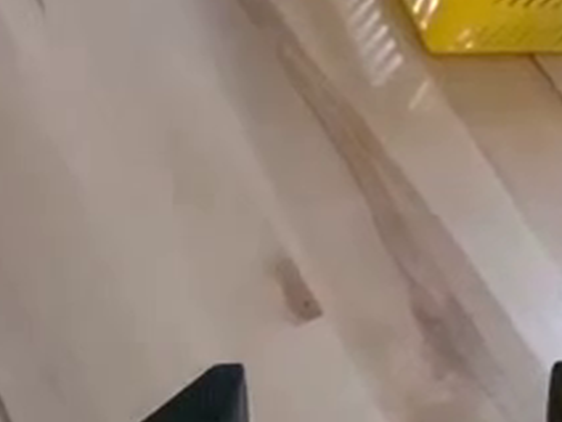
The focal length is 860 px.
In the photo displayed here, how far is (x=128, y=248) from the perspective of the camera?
0.23m

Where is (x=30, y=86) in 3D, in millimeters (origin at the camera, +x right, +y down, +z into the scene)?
(-67, -33, 241)

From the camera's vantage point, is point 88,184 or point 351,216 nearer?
point 88,184

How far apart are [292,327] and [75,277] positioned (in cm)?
5.7

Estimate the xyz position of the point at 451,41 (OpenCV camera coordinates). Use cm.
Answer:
(6.0, -5.9, 30.3)

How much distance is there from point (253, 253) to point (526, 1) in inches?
5.12

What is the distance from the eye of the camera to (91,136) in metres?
0.24

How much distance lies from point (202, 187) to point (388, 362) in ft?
0.23

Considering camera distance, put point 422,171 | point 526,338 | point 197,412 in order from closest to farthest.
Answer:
point 197,412 < point 526,338 < point 422,171

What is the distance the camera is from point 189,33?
273 mm

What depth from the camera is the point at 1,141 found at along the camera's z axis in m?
0.23

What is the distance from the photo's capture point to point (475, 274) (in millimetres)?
263

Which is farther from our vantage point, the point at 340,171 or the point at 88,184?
the point at 340,171

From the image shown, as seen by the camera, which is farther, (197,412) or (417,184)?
(417,184)

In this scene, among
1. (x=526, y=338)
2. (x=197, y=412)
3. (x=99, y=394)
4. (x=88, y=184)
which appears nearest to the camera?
(x=197, y=412)

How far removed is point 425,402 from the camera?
0.23 metres

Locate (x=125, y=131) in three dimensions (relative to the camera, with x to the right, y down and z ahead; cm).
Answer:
(-4.3, -2.2, 24.4)

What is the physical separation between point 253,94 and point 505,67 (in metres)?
0.11

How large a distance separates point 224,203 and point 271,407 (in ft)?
0.20

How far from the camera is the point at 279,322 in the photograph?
22.9 centimetres

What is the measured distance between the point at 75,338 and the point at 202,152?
0.226ft

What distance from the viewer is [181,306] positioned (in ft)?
0.73

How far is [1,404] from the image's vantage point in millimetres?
193
